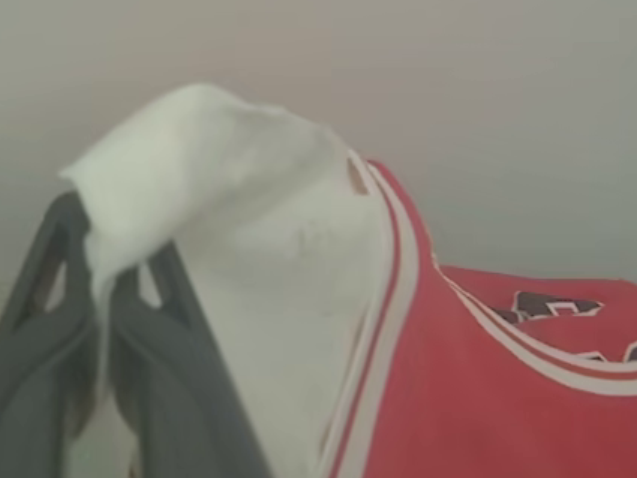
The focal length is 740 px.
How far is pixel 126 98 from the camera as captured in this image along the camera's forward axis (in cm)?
37.8

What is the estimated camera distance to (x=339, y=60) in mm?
401

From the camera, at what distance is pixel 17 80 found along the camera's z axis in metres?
0.36

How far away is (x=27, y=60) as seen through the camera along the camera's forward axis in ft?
1.15

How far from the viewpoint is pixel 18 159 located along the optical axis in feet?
1.27

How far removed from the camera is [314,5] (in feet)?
1.23

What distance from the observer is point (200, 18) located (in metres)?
0.36

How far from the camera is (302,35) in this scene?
0.39 meters

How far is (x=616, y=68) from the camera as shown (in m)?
0.45
